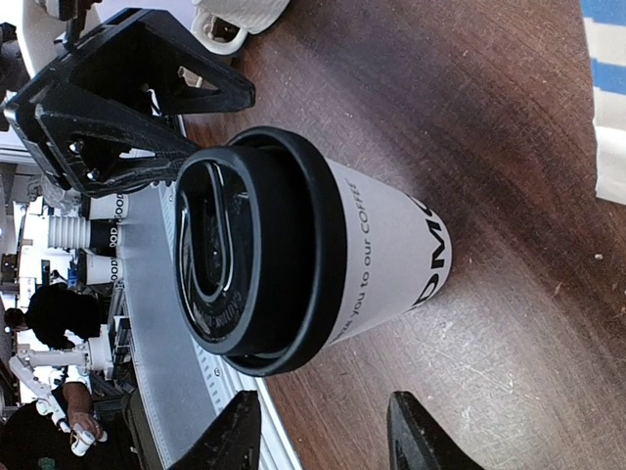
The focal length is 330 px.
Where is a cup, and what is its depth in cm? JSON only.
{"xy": [300, 252], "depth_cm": 8.6}
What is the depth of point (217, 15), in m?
0.295
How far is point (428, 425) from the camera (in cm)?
7.0
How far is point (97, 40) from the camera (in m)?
0.122
